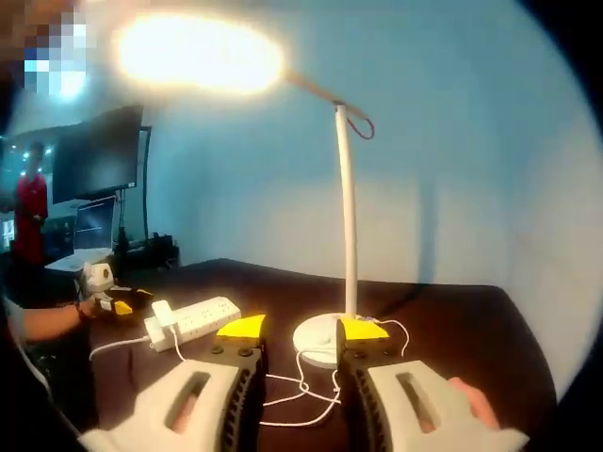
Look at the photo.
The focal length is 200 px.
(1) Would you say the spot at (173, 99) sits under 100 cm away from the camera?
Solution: no
